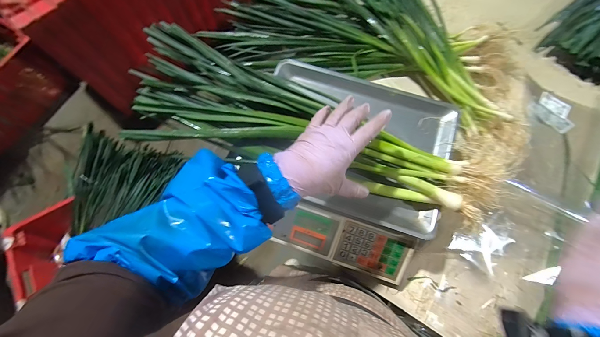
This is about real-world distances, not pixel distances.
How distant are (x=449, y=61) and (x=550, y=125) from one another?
255 millimetres

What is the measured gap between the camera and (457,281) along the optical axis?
499mm

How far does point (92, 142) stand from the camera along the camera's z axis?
961 millimetres

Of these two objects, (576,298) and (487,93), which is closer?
(576,298)

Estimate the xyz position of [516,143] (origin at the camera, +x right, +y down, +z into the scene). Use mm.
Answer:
(387, -45, 488)

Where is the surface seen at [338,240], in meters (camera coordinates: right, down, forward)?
(0.067, 0.125, 0.475)

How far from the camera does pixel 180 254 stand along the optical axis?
260mm

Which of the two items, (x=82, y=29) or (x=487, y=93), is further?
(x=82, y=29)

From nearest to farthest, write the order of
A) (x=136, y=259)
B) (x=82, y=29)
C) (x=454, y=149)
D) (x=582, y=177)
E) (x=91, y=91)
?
1. (x=136, y=259)
2. (x=454, y=149)
3. (x=582, y=177)
4. (x=82, y=29)
5. (x=91, y=91)

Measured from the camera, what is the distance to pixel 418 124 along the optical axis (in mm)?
493

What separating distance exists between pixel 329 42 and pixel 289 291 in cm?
54.5

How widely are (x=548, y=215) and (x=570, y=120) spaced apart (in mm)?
230

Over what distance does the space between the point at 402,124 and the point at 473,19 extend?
407 mm

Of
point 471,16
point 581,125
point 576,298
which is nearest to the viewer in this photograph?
point 576,298

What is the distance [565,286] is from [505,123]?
0.963 feet

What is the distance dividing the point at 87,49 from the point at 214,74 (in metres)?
0.963

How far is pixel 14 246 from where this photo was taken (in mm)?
967

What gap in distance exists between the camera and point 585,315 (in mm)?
286

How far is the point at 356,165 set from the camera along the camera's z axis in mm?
423

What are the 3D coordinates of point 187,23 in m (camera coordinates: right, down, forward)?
(-0.553, -0.710, 1.340)

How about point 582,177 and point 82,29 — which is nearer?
point 582,177

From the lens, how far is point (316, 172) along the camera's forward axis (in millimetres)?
298

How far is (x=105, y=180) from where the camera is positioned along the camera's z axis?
0.989 m
